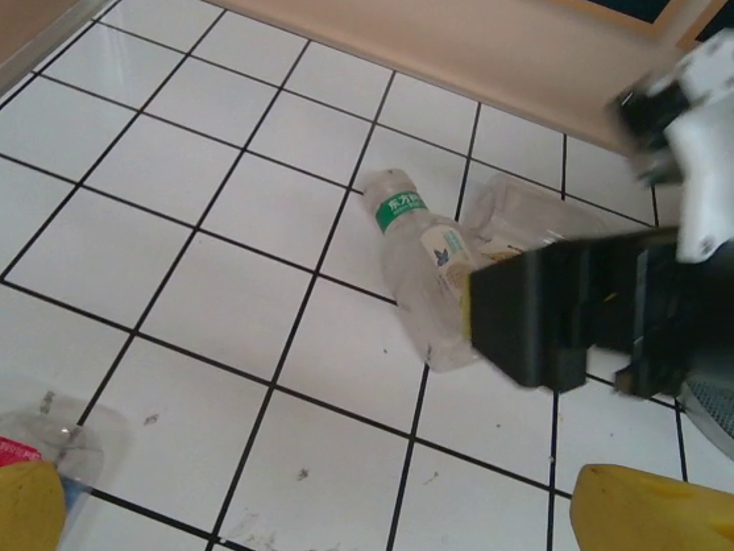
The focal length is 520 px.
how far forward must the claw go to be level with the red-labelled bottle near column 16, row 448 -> It's 4.8 inches.
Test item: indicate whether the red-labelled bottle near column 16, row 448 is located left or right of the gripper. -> left
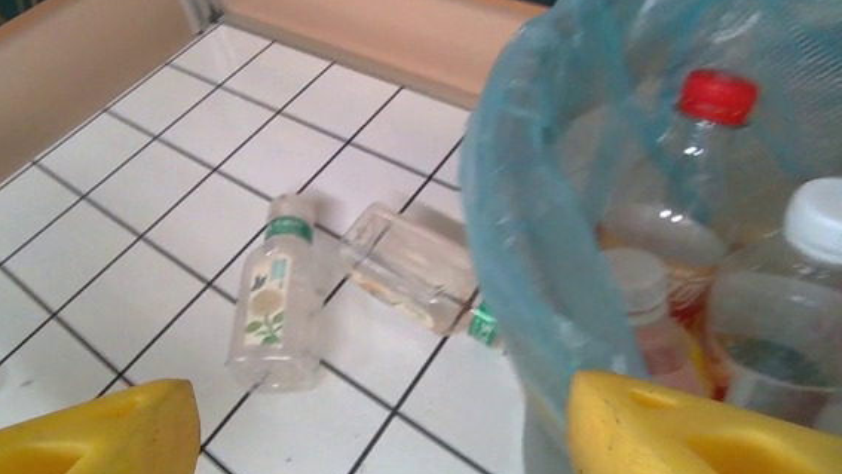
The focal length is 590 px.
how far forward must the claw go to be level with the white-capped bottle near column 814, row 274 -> It's 4.9 inches.
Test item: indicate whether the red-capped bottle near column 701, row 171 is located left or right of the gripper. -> right
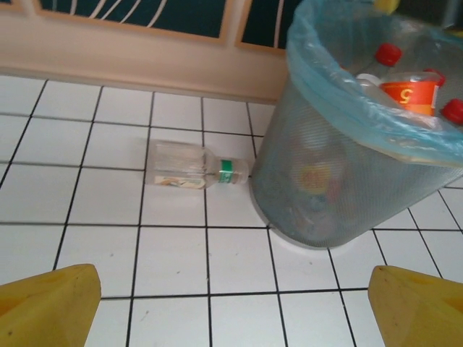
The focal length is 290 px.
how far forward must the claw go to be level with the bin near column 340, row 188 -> It's 8.4 inches.
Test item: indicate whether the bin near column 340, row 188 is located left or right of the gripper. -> right
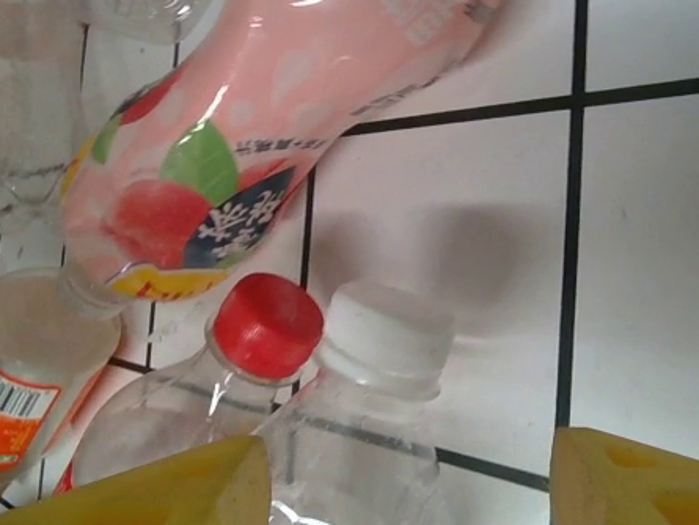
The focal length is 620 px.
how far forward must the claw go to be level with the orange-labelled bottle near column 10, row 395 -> It's 5.2 inches.
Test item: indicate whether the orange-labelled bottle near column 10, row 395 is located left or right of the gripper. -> left
